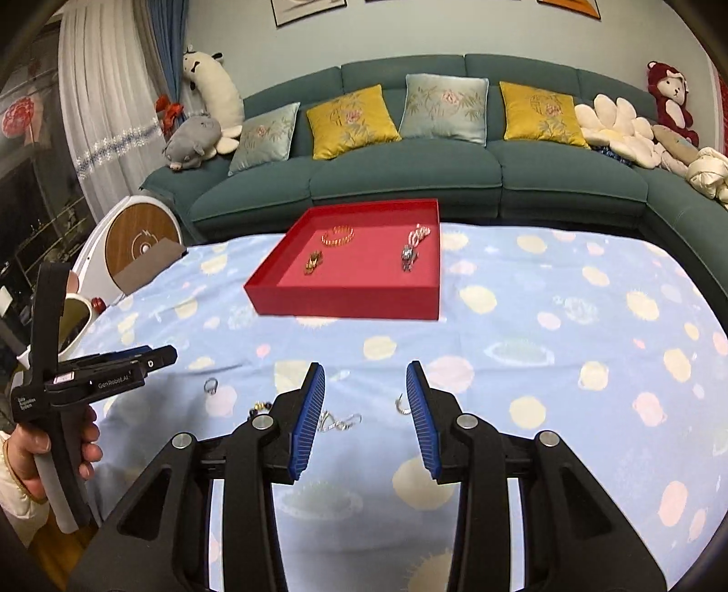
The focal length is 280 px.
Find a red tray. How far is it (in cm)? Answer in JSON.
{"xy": [345, 294], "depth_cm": 30.1}
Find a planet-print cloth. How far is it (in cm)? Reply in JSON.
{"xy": [582, 336], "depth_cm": 23.4}
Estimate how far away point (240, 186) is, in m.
1.11
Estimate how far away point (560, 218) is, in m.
0.82
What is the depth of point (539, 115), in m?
0.88
